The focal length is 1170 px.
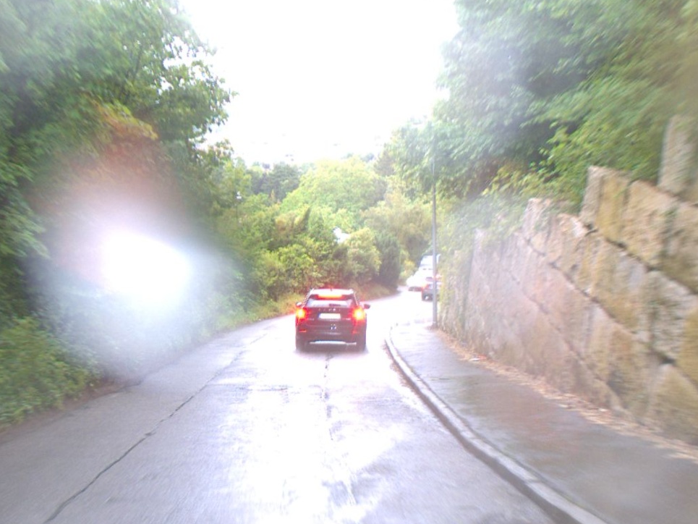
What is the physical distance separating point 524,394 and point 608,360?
194 centimetres

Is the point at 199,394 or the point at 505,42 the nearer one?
the point at 199,394

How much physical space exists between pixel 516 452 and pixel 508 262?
37.7ft

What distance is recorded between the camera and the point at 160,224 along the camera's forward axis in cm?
2597

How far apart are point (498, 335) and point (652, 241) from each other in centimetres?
964

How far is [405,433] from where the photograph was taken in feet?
41.8

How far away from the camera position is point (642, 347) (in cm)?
1184

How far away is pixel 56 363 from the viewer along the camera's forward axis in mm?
14116

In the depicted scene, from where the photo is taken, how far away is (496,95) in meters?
25.3

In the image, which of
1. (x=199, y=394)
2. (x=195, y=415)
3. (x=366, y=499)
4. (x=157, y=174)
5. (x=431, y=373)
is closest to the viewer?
(x=366, y=499)

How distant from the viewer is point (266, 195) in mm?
53800

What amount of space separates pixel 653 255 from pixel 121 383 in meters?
9.92

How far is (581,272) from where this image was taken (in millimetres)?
14864

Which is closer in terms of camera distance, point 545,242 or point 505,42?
point 545,242

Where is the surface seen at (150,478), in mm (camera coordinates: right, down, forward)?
(-1628, 1691, 9478)

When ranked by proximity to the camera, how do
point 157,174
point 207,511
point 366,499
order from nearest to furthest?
point 207,511, point 366,499, point 157,174

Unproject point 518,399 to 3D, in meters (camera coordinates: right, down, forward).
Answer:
(2.13, 1.64, 14.72)

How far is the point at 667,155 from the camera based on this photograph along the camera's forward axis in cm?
1252

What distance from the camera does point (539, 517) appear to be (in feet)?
26.4

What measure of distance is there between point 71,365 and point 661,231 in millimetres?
7708

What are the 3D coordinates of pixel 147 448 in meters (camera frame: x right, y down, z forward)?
(-1.92, 1.69, 11.04)

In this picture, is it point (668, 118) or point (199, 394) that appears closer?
point (668, 118)

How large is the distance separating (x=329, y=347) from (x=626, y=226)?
15470mm
